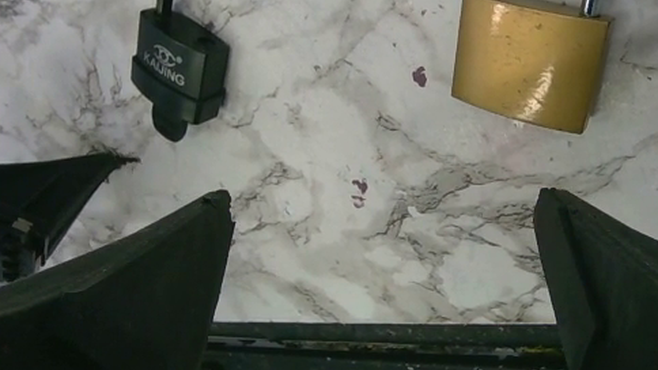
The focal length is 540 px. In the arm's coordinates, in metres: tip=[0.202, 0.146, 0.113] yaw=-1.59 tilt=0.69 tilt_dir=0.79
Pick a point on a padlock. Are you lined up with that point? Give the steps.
Padlock: at (529, 55)
Where the gripper would land if lowered vertically: (499, 110)
Offset right in the picture: about 0.010 m
Offset up in the picture: about 0.024 m
Picture right, in the arm's axes = (cos(yaw), sin(yaw)) = (cos(-1.59), sin(-1.59)) = (-0.019, -1.000)
Picture up, in the arm's axes = (-sin(yaw), cos(yaw)) = (1.000, -0.019)
Move = offset right * picture right + offset up * picture up = 0.010 * (-0.019, -1.000) + 0.024 * (1.000, -0.019) = (0.024, -0.010) m
Target = tip + move = (0.202, 0.146) + (0.024, -0.010) = (0.226, 0.136) m
Distance to move = sqrt(0.024^2 + (-0.010)^2) = 0.026 m
Lined up (within 0.02 m)? 0.026 >= 0.02, so no
